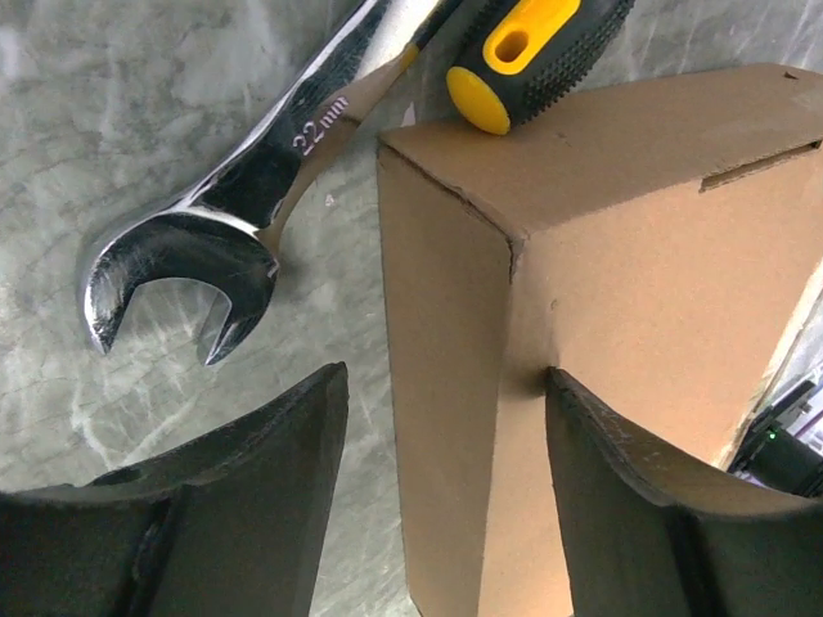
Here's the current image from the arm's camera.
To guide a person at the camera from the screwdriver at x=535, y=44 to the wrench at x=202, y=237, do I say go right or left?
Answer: left
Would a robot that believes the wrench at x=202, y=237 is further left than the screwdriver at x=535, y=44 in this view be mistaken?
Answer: no
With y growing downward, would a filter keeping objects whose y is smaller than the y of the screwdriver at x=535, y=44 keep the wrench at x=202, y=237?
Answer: no
